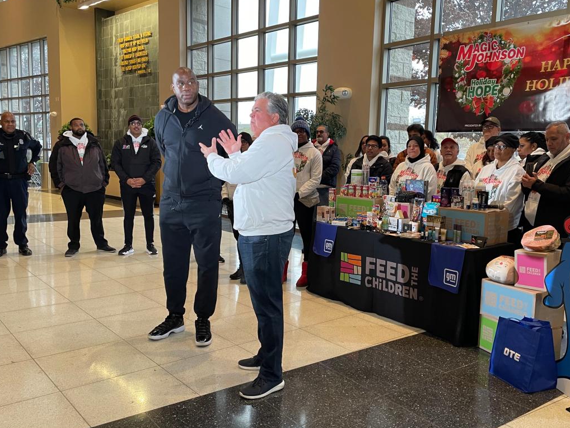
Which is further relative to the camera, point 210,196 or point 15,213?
point 15,213

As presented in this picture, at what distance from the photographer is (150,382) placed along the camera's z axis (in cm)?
291

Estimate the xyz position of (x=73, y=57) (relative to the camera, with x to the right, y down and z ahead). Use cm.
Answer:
(-599, -442, 1503)

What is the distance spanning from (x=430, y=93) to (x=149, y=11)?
29.9ft

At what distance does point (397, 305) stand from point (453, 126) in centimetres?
360

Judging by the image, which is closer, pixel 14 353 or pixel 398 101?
pixel 14 353

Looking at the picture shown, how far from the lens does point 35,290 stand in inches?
188

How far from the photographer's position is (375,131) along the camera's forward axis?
25.5ft

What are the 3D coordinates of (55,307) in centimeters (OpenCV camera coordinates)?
(-183, 75, 428)

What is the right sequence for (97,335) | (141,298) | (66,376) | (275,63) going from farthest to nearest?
(275,63) → (141,298) → (97,335) → (66,376)

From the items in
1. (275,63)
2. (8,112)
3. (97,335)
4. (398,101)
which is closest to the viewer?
(97,335)

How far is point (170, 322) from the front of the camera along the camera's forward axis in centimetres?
364

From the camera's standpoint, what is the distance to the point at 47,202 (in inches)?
468

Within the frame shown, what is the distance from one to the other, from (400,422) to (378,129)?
582cm

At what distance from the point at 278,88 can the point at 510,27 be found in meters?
4.60

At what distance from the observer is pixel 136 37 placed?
13.8 meters

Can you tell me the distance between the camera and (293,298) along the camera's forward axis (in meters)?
4.63

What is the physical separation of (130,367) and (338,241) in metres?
1.99

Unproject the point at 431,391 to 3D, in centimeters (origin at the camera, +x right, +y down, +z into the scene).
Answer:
(80, 97, 283)

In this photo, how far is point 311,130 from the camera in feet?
27.3

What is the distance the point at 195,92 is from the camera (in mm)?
3298

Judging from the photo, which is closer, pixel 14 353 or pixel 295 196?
pixel 14 353

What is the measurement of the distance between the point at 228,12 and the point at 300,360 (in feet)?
29.8
